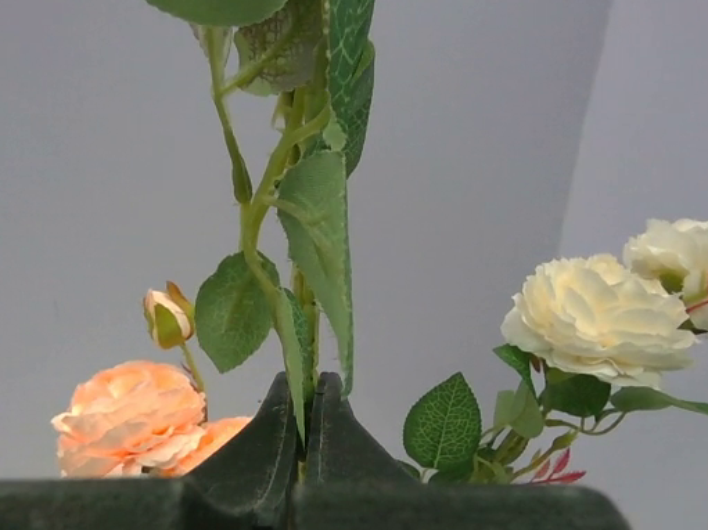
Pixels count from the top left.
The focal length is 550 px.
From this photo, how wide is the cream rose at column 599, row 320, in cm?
Somewhere near 4.6 cm.
